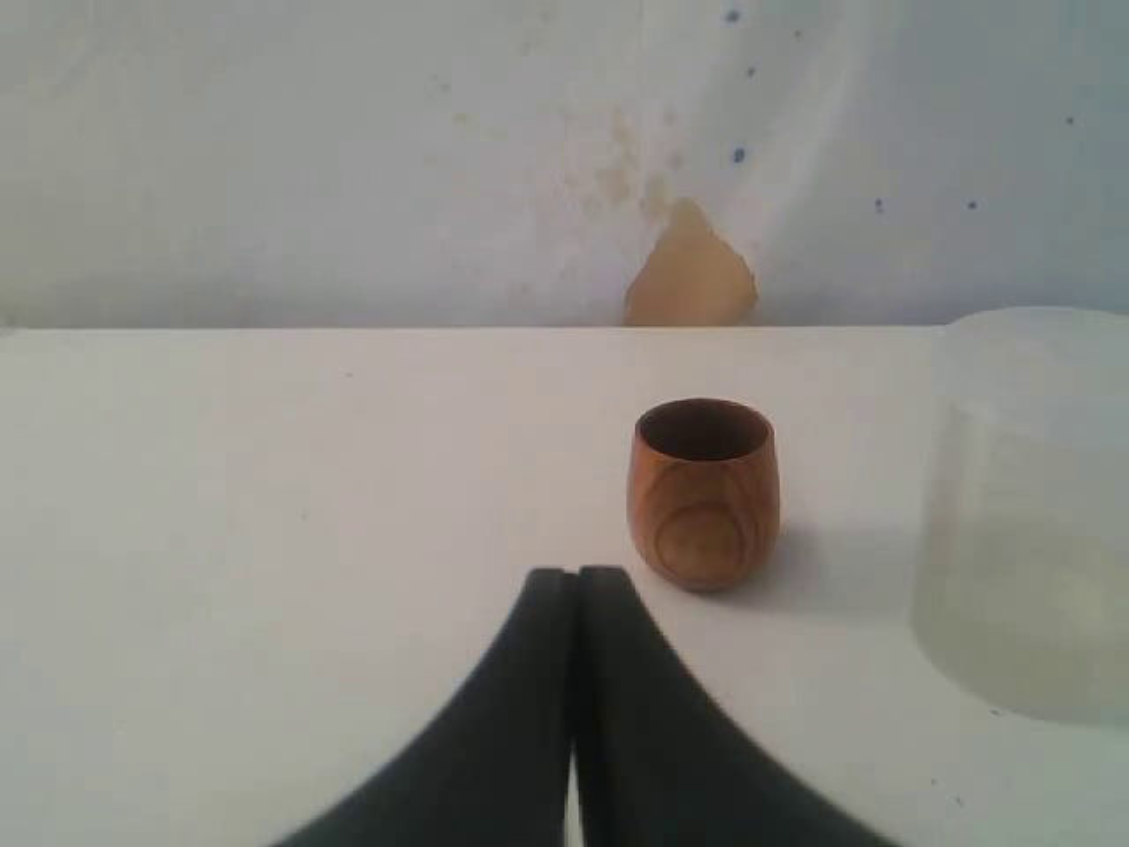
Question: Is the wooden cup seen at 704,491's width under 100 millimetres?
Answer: yes

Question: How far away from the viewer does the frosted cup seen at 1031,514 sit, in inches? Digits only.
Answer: 12.6

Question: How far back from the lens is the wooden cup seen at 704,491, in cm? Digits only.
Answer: 39.7

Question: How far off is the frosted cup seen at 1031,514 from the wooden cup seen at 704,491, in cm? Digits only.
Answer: 13.1

